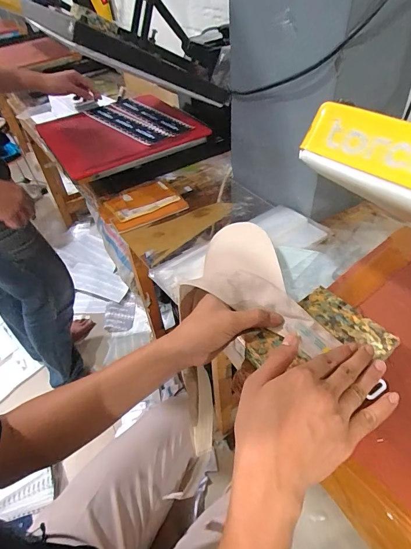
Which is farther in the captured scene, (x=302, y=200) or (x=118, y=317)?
(x=118, y=317)

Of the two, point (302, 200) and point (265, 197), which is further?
point (265, 197)

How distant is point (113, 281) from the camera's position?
1703 mm

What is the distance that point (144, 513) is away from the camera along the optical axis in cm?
55.3

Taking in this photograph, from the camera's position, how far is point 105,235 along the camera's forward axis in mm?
1636

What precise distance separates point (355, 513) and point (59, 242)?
2.035 metres

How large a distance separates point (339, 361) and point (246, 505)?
0.509 ft

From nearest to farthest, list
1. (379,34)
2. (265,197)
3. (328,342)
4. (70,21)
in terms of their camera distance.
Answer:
1. (328,342)
2. (379,34)
3. (70,21)
4. (265,197)

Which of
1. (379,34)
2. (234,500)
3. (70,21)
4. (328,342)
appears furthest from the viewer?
(70,21)

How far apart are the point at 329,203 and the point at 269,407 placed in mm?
576

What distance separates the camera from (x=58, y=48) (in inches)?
57.24

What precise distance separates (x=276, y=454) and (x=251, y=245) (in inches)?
10.64

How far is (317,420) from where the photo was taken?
0.280 meters

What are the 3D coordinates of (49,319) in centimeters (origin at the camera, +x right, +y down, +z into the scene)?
(-51.7, 14.7, 112.6)

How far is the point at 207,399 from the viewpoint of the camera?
0.483 meters

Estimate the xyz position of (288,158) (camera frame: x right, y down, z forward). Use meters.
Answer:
(0.185, -0.258, 0.761)

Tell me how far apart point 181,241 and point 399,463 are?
22.61 inches

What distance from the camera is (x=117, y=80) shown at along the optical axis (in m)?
1.591

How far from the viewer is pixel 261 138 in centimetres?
83.4

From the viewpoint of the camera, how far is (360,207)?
81.4cm

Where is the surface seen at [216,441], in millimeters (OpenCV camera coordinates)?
(37, 573, 1170)

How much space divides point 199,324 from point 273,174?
0.556 meters

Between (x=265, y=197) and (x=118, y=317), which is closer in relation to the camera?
(x=265, y=197)
